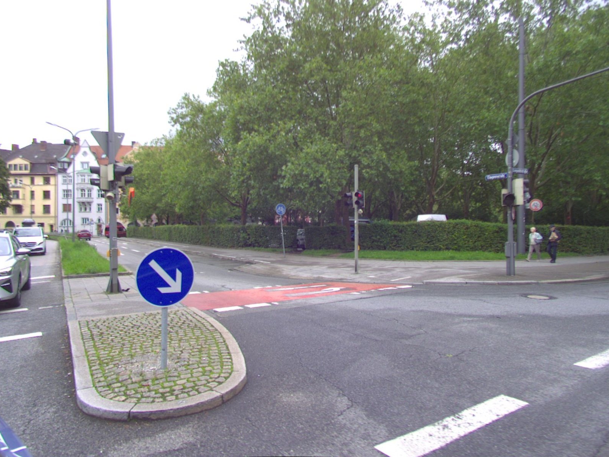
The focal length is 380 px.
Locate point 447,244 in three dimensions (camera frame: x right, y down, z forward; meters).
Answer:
(8.15, 0.88, 22.13)

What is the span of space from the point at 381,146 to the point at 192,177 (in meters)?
18.9

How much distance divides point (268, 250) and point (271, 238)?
1057mm

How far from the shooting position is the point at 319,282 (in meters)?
12.2

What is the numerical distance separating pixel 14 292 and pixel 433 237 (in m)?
20.0

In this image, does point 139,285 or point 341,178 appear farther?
point 341,178

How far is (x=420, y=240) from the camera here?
22.5 meters

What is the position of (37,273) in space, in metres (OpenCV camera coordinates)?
(-10.11, 1.66, 13.98)

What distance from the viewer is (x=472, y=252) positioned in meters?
21.6

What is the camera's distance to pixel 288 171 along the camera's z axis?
56.6 feet

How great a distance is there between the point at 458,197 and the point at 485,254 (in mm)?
30065

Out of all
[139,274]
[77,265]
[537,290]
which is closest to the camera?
[537,290]

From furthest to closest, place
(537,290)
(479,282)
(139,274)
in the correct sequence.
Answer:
(139,274) > (479,282) > (537,290)

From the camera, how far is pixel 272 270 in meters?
15.3

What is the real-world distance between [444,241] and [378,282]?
37.8 feet

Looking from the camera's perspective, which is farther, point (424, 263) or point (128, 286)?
point (424, 263)

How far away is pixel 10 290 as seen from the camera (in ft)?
24.3

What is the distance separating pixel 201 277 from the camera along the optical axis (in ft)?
44.3

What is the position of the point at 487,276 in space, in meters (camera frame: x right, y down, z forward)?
(6.02, 1.54, 12.82)

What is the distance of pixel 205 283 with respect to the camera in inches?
447

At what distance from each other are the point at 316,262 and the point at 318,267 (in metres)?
2.18

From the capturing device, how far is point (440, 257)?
18.5 m

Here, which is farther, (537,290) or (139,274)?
(139,274)
